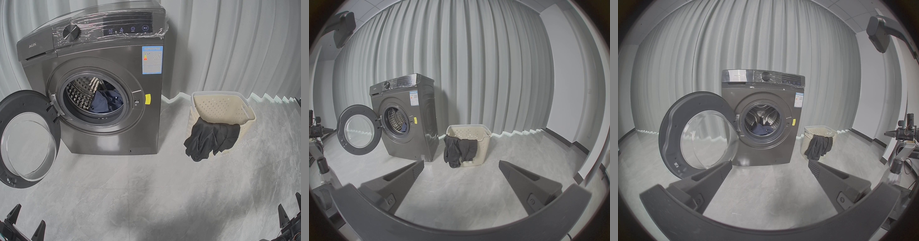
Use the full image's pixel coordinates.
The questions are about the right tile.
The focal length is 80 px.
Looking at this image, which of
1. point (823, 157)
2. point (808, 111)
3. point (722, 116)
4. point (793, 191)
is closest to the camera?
point (722, 116)

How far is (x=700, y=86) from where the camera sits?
85.6 centimetres

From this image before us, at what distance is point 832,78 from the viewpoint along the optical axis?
1128mm

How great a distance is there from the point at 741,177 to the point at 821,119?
1497mm

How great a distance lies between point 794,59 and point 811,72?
353 mm

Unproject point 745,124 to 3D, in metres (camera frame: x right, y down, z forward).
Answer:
(-0.182, 0.037, 0.622)

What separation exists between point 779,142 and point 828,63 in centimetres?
150.1

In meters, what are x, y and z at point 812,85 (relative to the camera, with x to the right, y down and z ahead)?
(0.704, -0.555, 1.145)

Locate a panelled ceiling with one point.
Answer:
[843,11]

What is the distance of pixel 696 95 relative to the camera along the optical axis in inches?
10.04

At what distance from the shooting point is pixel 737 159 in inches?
27.19

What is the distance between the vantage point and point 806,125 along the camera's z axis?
134.9 centimetres

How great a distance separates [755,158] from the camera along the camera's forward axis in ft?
2.327

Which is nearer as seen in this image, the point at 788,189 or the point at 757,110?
the point at 788,189

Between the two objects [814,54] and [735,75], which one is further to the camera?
[814,54]

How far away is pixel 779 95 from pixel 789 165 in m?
0.714

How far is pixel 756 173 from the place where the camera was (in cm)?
67.8

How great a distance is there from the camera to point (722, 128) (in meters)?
0.425
